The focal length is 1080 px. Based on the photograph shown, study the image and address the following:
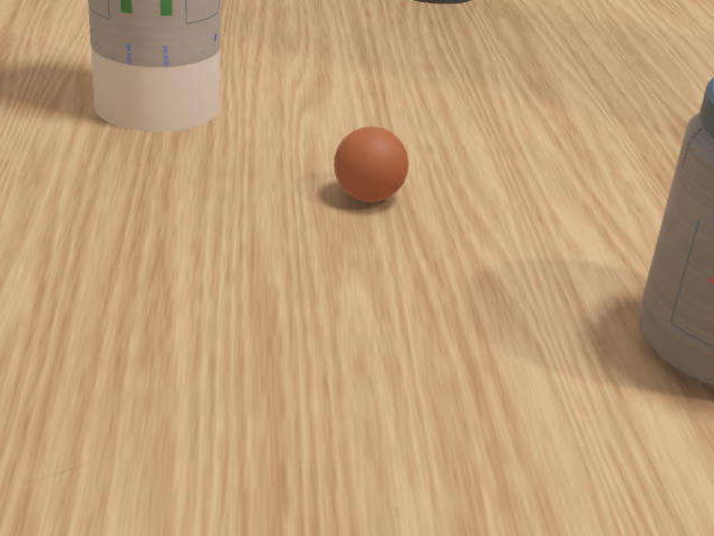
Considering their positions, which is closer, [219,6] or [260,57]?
[219,6]

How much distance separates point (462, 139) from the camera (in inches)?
25.79

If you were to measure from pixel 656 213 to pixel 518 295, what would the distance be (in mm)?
128

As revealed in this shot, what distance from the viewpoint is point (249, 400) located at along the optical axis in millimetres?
428

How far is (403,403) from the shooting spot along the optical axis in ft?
1.421

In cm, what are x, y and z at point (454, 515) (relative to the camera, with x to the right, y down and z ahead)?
(3.5, 8.8, 38.2)

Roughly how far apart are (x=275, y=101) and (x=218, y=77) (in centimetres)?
4.8

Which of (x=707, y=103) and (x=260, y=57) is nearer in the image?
(x=707, y=103)

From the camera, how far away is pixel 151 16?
59.4 cm

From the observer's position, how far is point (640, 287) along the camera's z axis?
523mm

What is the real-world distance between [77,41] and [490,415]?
1.484ft

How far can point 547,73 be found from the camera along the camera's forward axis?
76.1cm

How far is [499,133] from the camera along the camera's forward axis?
0.666 metres

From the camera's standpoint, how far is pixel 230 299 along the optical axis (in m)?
0.487

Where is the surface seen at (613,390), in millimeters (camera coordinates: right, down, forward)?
(108, 51, 451)

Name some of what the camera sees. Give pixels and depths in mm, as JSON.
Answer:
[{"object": "ball", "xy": [370, 164], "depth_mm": 551}]

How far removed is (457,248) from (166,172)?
0.167m
